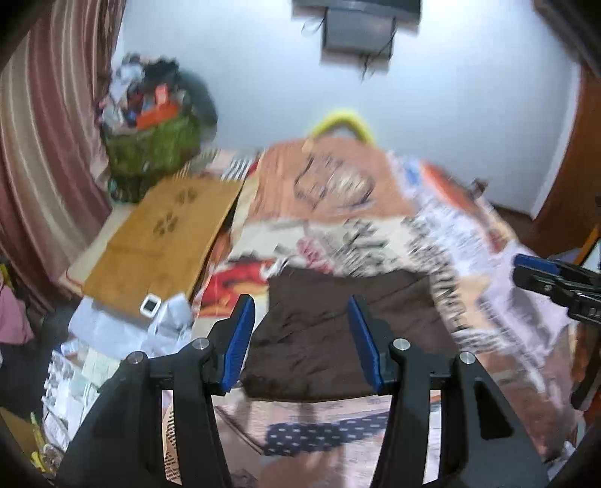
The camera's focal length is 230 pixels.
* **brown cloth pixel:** x=338, y=338
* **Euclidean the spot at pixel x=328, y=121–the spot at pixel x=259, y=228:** 112.7 centimetres.
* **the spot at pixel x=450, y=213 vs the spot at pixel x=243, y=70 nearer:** The spot at pixel x=450, y=213.
